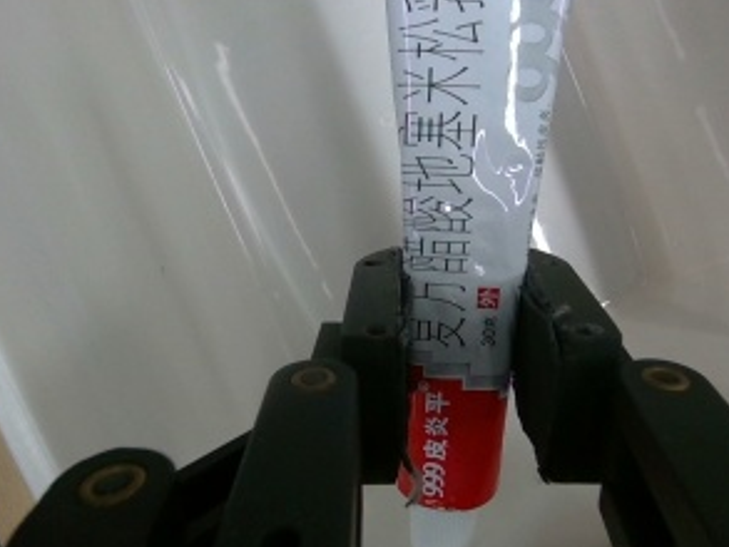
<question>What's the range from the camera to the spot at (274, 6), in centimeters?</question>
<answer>21.5</answer>
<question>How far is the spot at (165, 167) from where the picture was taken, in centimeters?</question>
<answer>22.6</answer>
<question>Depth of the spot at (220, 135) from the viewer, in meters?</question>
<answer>0.223</answer>
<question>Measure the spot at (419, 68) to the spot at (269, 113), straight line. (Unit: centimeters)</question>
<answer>15.4</answer>
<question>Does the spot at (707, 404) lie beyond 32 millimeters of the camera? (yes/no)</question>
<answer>yes</answer>
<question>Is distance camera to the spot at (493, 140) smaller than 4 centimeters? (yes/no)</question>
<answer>no</answer>
